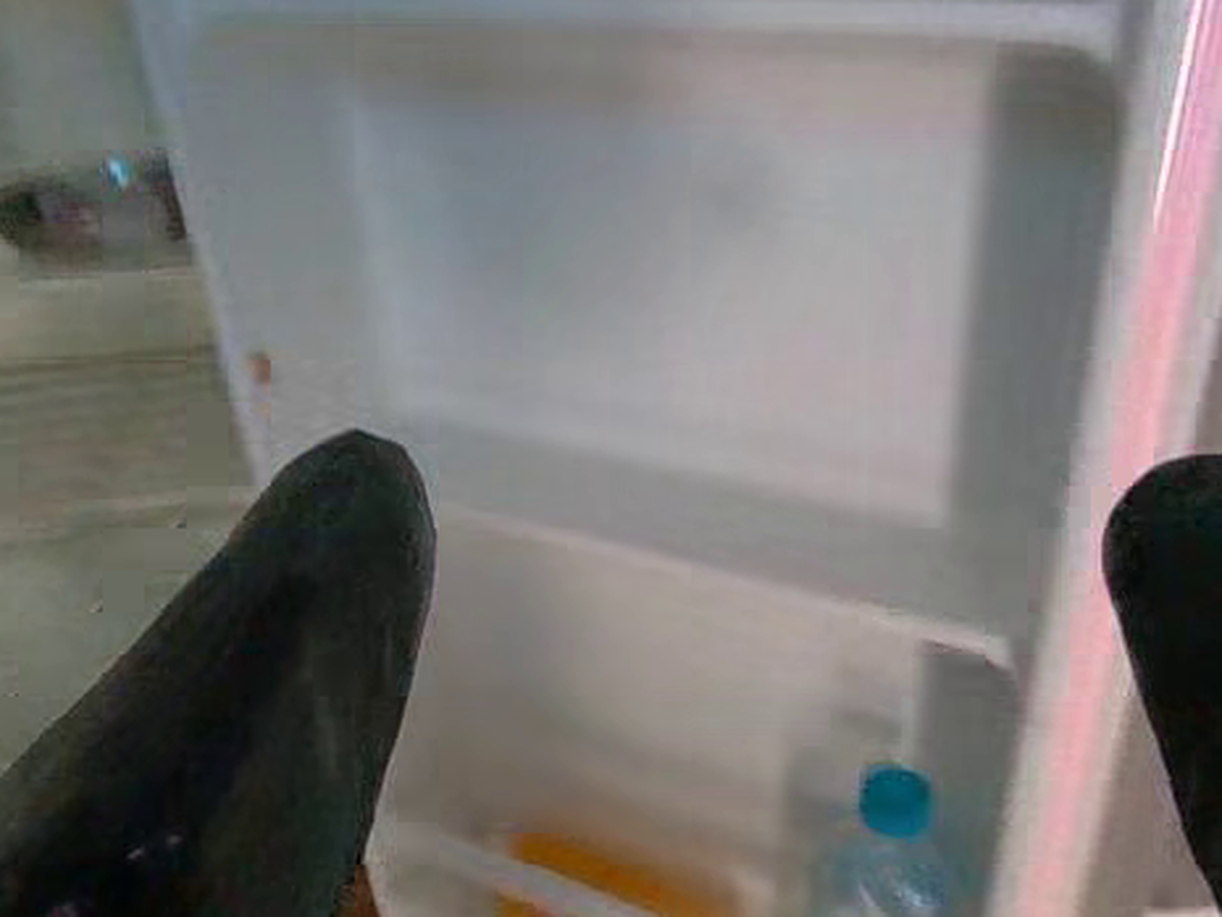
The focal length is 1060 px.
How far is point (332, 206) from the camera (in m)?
0.435
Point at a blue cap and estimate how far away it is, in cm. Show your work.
Position in the image: (892, 789)
Opposite edges: (860, 801), (931, 801)
Size in pixels = 931 − 860 = 71 px
True size ≈ 2.9 cm
Distance from the camera = focal length × true size ÷ size in pixels = 1060 × 2.9 ÷ 71 = 43.3 cm
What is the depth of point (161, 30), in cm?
35.4
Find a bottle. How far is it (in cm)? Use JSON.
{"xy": [881, 905], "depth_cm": 44.5}
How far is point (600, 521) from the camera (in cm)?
42.4
